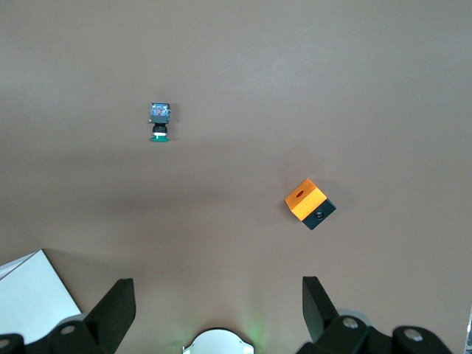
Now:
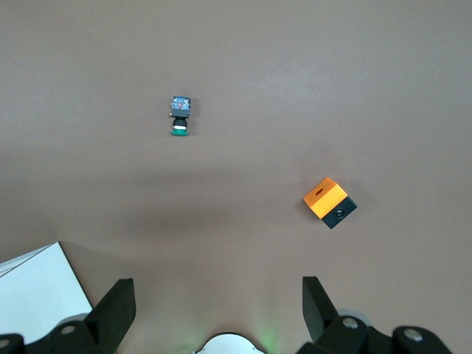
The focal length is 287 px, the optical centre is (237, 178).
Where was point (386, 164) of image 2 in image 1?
[364, 165]
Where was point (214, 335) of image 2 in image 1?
[203, 330]
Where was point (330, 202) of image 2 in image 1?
[310, 205]
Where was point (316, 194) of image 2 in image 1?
[297, 196]
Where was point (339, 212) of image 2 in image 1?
[319, 214]
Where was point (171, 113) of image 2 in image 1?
[150, 119]
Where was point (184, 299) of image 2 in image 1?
[171, 299]
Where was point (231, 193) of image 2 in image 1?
[214, 196]
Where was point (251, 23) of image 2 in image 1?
[229, 25]
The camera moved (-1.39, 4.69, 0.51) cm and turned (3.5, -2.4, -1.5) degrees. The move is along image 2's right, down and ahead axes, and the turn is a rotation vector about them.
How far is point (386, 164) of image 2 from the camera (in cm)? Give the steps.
Same point in image 1: (364, 165)
Lens distortion: small
Without the rotation = (364, 165) rotated by (-3.5, 2.4, 1.5) degrees = (379, 186)
Disparity in y = 186 − 164 = 22 px
Pixels from centre = 186 − 178 = 8 px
Depth = (focal length × move down − pixels from centre × move ahead) ÷ disparity = (287 × 4.69 − 8 × 0.51) ÷ 22 = (1346.03 − 4.08) ÷ 22 = 1341.95 ÷ 22 = 61.0 cm
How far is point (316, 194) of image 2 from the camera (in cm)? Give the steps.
Same point in image 1: (297, 196)
Lens distortion: small
Without the rotation = (297, 196) rotated by (-3.5, 2.4, 1.5) degrees = (309, 216)
Disparity in y = 216 − 194 = 22 px
Pixels from centre = 216 − 178 = 38 px
Depth = (focal length × move down − pixels from centre × move ahead) ÷ disparity = (287 × 4.69 − 38 × 0.51) ÷ 22 = (1346.03 − 19.38) ÷ 22 = 1326.65 ÷ 22 = 60.3 cm
